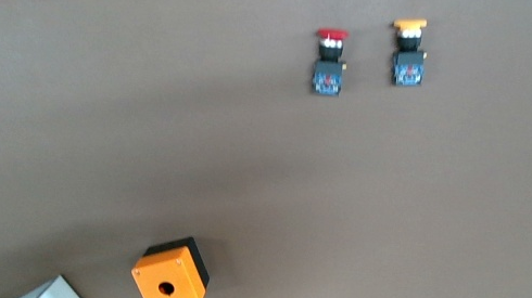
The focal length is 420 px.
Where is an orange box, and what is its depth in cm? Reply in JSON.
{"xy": [171, 275], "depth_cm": 55.6}
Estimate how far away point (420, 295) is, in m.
0.645
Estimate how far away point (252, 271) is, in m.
0.628
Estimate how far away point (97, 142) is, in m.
0.563
